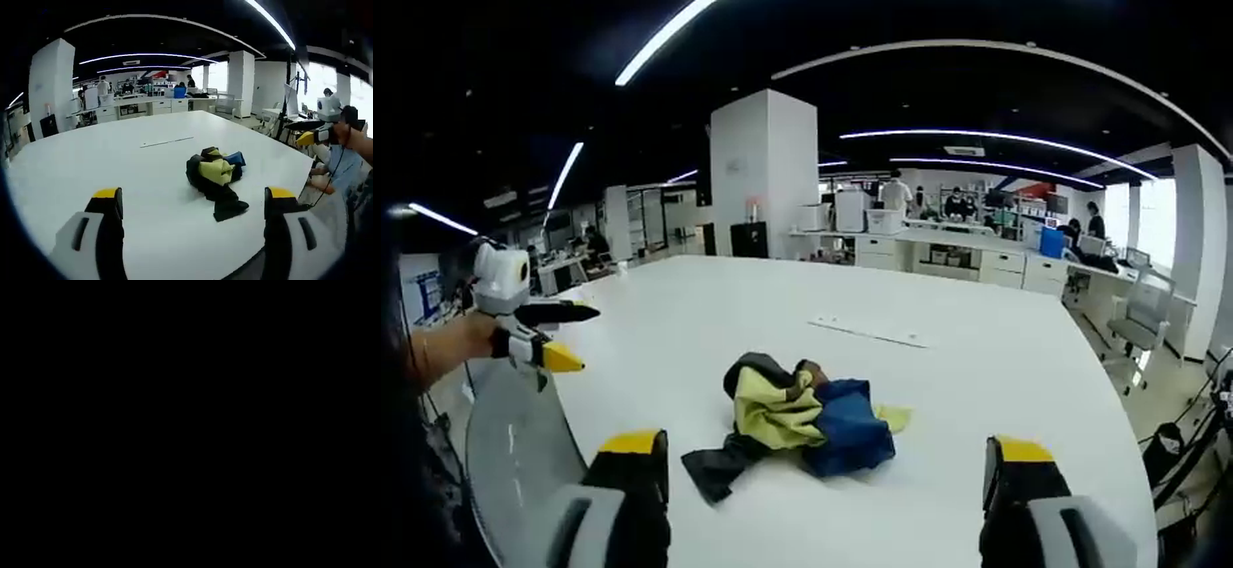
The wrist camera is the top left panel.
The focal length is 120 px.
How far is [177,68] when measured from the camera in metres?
5.86

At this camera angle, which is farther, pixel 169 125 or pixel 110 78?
pixel 110 78

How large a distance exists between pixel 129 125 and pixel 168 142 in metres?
0.55

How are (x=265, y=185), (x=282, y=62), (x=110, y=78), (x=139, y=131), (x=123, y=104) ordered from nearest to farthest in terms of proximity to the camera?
1. (x=265, y=185)
2. (x=139, y=131)
3. (x=123, y=104)
4. (x=282, y=62)
5. (x=110, y=78)

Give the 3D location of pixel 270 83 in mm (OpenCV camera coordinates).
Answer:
(3132, -2186, 3810)

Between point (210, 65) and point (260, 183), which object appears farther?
point (210, 65)

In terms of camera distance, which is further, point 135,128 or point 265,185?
point 135,128

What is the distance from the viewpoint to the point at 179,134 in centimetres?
73.7

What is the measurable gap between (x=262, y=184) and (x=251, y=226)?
0.16 m

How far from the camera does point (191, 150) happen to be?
57.2 cm

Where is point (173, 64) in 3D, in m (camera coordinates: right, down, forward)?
(-0.991, -3.956, 5.737)

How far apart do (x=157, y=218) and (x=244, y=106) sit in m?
4.59

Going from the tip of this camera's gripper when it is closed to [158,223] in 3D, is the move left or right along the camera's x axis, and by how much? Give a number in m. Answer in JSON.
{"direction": "left", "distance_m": 0.077}

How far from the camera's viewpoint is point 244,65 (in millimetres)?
3541

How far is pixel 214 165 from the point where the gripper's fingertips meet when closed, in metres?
0.19

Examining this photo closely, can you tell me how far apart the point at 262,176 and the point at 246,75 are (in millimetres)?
4440

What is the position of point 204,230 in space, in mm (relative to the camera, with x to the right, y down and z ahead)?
(27, 204, 216)

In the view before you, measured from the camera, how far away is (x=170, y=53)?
4.17 metres

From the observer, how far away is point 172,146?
611 mm

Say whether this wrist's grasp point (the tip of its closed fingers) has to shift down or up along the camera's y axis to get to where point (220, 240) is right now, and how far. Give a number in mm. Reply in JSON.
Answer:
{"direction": "down", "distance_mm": 163}

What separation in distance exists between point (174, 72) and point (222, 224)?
271.20 inches

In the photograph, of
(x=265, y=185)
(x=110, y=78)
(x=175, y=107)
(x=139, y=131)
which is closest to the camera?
(x=265, y=185)

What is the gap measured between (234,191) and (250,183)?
0.260ft

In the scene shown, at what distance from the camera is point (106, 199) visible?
0.07m

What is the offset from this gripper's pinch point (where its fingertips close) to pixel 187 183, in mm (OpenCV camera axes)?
(-13, 88, 241)

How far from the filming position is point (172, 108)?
8.149 feet

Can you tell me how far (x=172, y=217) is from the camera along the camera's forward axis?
0.833 ft
